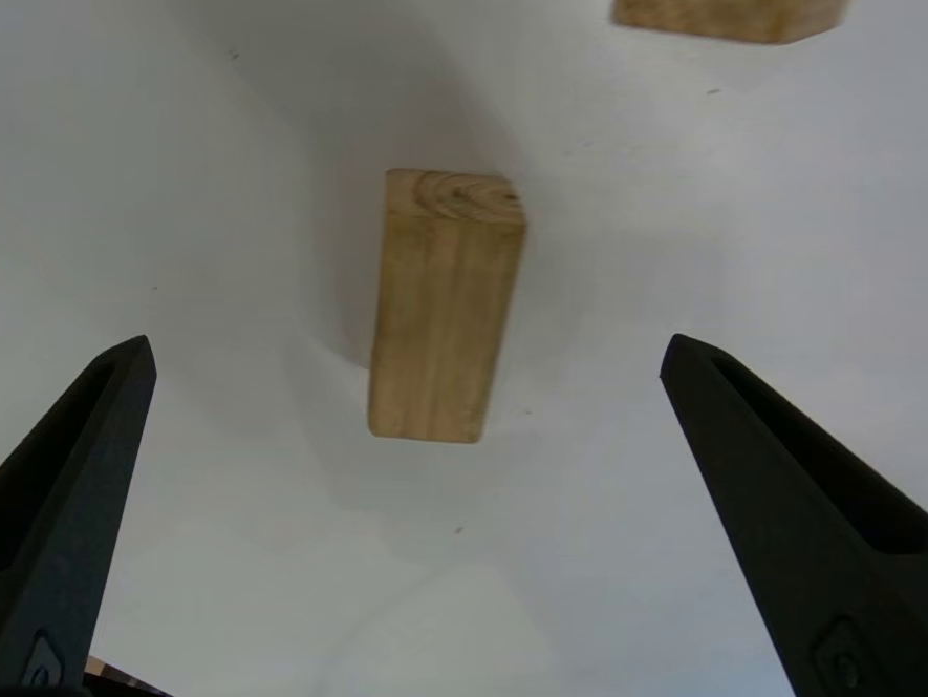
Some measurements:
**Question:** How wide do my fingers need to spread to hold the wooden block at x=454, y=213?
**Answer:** approximately 2.8 cm

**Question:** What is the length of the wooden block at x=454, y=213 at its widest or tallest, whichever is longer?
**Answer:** approximately 6.4 cm

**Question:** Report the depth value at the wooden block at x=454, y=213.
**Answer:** approximately 14.1 cm

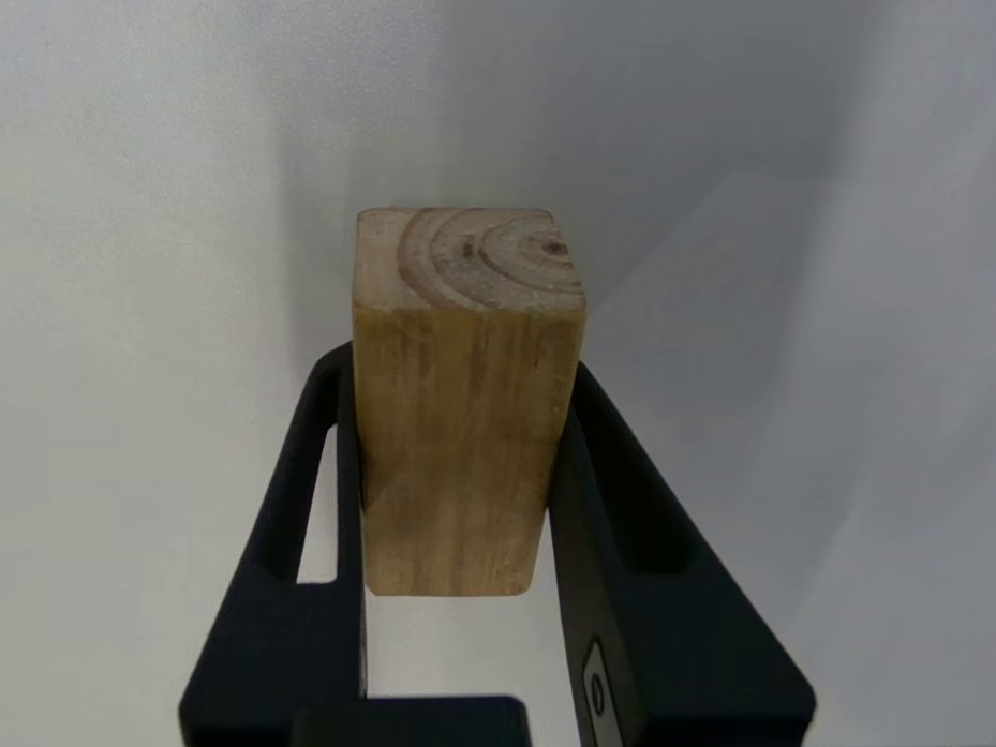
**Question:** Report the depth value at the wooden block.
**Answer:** approximately 8.6 cm

